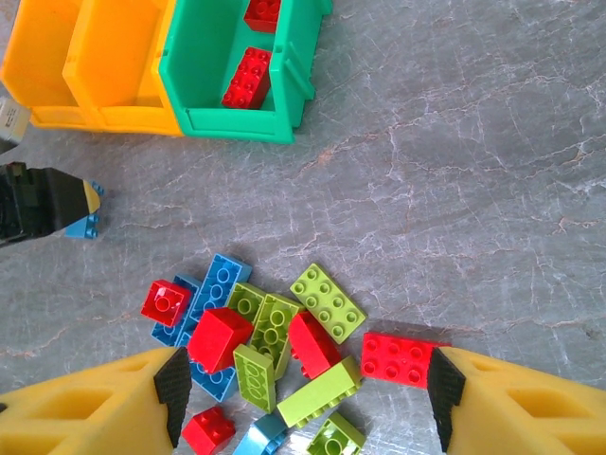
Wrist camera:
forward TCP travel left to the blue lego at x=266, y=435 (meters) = 0.117
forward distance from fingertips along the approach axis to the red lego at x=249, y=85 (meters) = 0.307
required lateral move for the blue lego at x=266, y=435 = left
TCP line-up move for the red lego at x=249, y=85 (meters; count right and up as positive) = (-0.055, +0.037)
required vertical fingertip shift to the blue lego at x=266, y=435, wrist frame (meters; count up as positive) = -0.201
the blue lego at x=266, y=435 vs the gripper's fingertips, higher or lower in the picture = lower
